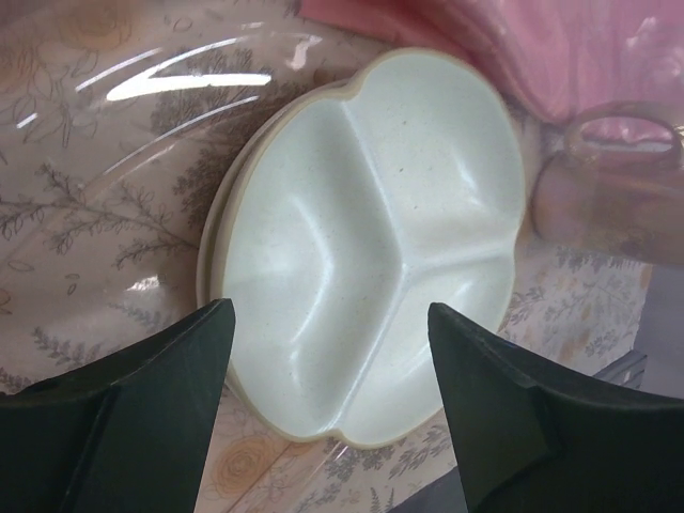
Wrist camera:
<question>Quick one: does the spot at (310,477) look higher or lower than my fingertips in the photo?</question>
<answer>lower</answer>
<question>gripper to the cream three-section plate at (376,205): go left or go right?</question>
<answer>right</answer>
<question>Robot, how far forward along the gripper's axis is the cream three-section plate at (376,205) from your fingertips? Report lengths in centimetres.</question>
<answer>7.0</answer>
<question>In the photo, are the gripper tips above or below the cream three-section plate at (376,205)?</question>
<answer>below</answer>
